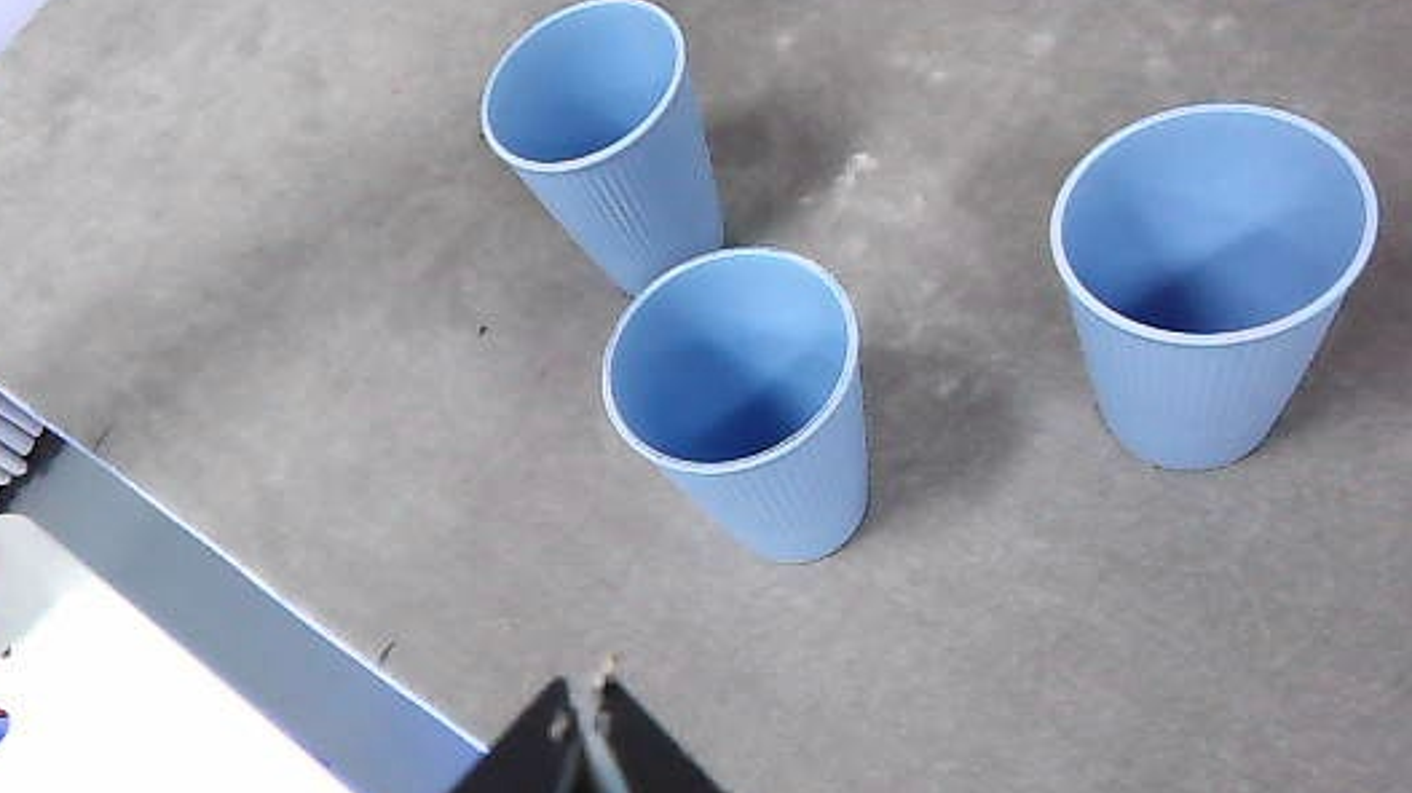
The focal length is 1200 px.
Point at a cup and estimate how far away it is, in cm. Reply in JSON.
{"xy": [590, 105], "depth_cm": 50.7}
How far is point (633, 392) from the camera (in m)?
0.398
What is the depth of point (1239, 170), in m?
0.369
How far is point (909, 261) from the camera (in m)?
0.499
